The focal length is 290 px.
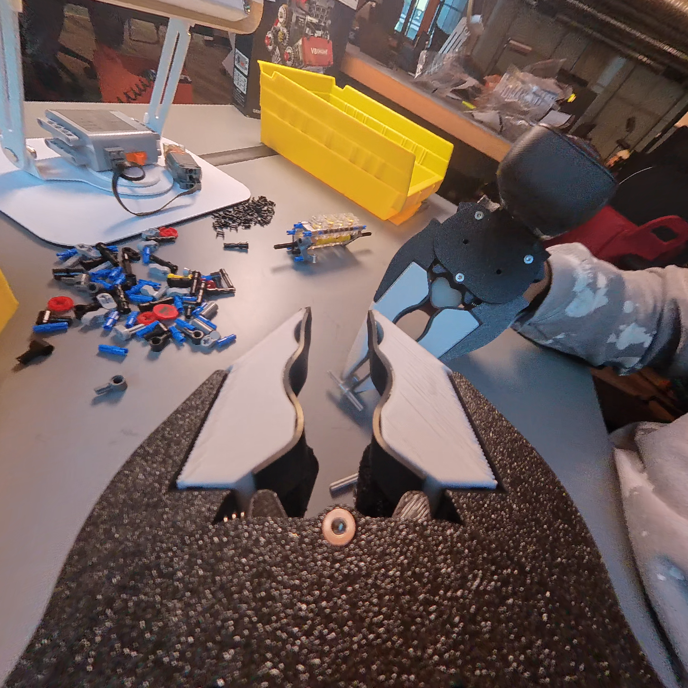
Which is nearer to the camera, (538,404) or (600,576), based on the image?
(600,576)

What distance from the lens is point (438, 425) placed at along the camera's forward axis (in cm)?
7.7

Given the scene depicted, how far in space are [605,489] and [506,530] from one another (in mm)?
311

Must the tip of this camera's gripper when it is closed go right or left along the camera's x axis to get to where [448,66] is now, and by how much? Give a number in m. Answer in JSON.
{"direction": "right", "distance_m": 0.224}

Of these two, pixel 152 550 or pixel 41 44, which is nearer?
pixel 152 550

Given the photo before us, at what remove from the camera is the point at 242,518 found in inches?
2.57

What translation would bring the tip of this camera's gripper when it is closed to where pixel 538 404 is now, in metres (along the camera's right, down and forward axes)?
(0.209, 0.080, 0.158)

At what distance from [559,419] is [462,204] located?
0.252 m

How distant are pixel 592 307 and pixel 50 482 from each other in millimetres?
472

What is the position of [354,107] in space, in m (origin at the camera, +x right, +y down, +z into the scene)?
(0.020, -0.469, 0.572)

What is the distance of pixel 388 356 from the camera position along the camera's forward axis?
103 millimetres

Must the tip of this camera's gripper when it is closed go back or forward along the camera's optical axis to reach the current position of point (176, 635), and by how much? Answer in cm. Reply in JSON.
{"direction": "back", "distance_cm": 11.2}

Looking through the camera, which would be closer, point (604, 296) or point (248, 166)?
point (604, 296)

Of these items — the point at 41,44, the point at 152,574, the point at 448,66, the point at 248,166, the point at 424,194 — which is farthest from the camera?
the point at 41,44

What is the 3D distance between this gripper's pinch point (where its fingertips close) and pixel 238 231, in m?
0.232

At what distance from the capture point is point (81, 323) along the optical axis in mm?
194

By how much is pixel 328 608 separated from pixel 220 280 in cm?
25.8

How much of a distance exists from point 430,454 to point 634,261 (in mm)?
1183

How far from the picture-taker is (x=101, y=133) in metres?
0.265

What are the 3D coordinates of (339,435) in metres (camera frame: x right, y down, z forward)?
(-0.003, 0.066, 0.208)

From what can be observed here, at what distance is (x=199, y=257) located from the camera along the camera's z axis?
273 millimetres

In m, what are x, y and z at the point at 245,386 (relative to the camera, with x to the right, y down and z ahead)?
(-0.030, 0.013, 0.089)

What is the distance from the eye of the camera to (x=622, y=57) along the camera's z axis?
420.9cm

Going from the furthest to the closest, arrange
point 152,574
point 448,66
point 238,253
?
point 448,66 → point 238,253 → point 152,574

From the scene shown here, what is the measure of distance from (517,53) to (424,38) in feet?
16.518

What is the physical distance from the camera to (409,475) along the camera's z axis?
0.067 meters

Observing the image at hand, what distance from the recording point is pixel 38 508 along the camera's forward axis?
132mm
